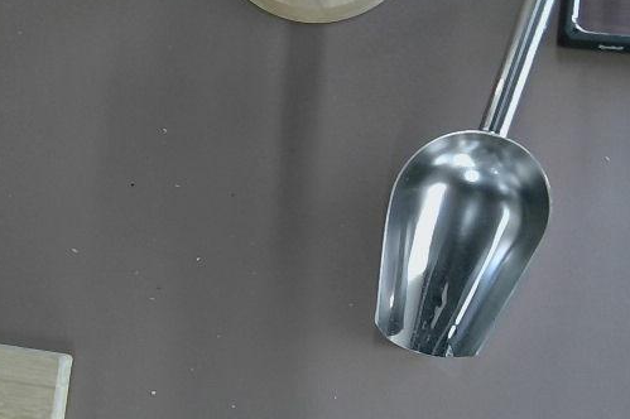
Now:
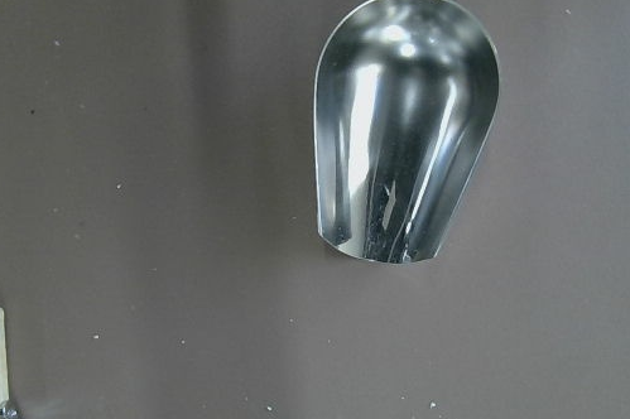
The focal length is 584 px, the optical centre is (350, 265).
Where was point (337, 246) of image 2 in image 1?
[389, 336]
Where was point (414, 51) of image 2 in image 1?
[477, 177]
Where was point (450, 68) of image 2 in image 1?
[505, 196]
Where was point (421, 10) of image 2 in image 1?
[487, 145]
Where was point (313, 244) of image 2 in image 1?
[366, 330]
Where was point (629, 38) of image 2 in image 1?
out of view
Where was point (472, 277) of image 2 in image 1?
[505, 377]
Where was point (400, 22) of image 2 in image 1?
[468, 152]
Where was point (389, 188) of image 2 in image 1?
[441, 290]
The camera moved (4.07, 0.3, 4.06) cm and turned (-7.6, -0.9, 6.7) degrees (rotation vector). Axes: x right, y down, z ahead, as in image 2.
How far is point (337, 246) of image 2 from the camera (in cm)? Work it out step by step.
Same point in image 1: (389, 336)
Lens distortion: small
With the camera's turn undone = (389, 336) rotated by (7.6, 0.9, -6.7) degrees = (401, 253)
Parallax in x = 401 - 337 = 64 px
Pixels from centre = 401 - 350 = 51 px
Depth = (focal length × move right - pixels from centre × move ahead) / parallax = (584 × 4.07 - 51 × 4.06) / 64 = (2376.88 - 207.06) / 64 = 2169.82 / 64 = 33.9 cm
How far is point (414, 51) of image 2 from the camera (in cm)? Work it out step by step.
Same point in image 1: (477, 177)
Lens distortion: small
With the camera's turn undone = (477, 177) rotated by (7.6, 0.9, -6.7) degrees = (475, 80)
Parallax in x = 475 - 414 = 61 px
Pixels from centre = 475 - 350 = 125 px
Depth = (focal length × move right - pixels from centre × move ahead) / parallax = (584 × 4.07 - 125 × 4.06) / 61 = (2376.88 - 507.5) / 61 = 1869.38 / 61 = 30.6 cm
